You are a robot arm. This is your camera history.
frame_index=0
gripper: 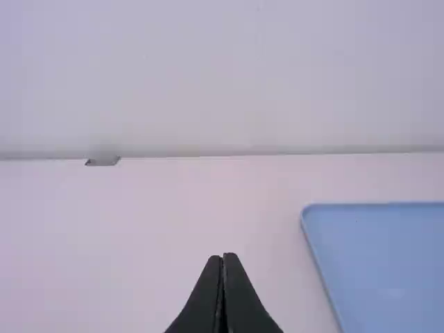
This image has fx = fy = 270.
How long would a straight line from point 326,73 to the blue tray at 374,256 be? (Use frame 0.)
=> approx. 13.9 in
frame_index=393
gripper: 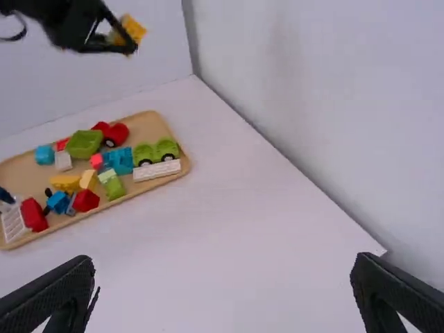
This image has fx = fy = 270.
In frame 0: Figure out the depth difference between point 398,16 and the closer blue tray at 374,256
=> approx. 5.4 in
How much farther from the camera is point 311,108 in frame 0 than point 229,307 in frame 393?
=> 7.4 in
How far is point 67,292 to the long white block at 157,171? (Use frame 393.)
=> approx. 18.9 in
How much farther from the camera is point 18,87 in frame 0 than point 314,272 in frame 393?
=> 5.1 in
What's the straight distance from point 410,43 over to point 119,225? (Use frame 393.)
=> approx. 19.5 in
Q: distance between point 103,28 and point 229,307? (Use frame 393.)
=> approx. 26.5 in
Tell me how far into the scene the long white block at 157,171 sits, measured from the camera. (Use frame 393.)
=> approx. 21.6 in
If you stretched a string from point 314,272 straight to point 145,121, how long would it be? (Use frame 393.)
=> approx. 20.5 in
